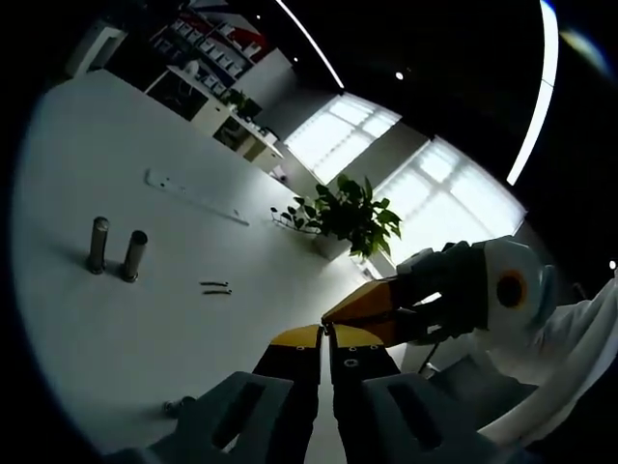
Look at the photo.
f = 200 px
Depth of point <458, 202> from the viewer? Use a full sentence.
Point <458, 202> is at a depth of 2.14m.

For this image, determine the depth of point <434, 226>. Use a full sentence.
Point <434, 226> is at a depth of 2.23m.

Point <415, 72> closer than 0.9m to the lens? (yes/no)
no

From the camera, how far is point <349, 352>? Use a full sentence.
The distance from the camera to point <349, 352> is 0.08m.

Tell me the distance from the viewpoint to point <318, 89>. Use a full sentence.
Point <318, 89> lies at roughly 4.29m from the camera.

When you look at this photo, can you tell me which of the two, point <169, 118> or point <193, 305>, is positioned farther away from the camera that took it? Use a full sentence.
Between point <169, 118> and point <193, 305>, the more distant from the lens is point <169, 118>.

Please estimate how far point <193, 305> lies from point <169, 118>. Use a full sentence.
distance from point <193, 305> to point <169, 118> is roughly 0.72m

